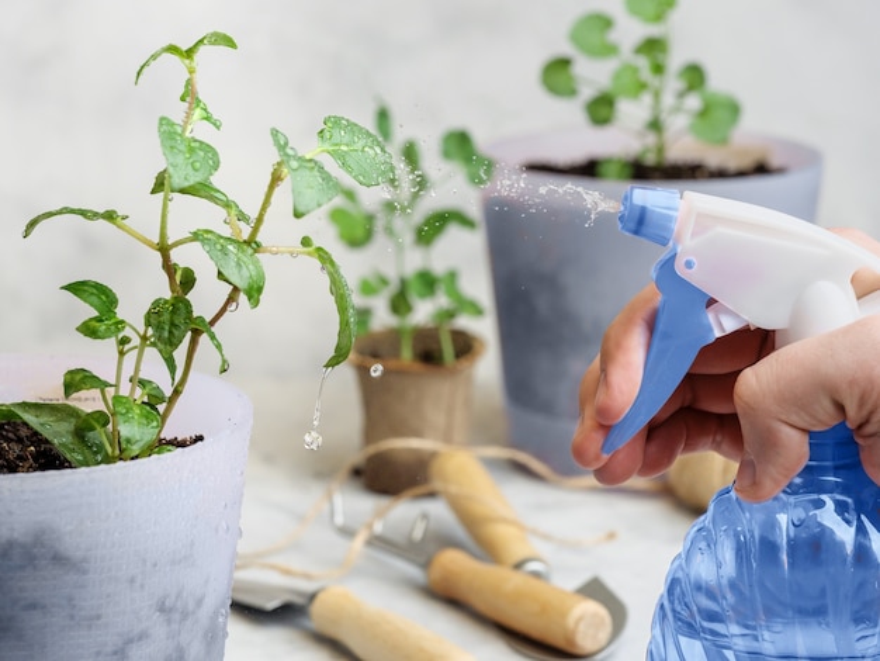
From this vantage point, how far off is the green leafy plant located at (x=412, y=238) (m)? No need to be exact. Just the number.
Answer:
1.4
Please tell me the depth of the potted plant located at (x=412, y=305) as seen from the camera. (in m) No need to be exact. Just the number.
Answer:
1.3
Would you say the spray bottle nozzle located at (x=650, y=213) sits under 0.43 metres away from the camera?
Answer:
No.
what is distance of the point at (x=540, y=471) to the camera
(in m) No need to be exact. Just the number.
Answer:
1.3
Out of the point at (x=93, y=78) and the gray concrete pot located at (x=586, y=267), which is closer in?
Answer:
gray concrete pot located at (x=586, y=267)
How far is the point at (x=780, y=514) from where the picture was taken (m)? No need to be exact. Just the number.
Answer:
1.0
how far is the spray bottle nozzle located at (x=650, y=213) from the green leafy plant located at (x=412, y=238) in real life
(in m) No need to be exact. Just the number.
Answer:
0.4
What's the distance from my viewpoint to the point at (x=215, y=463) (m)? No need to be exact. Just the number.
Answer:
0.9
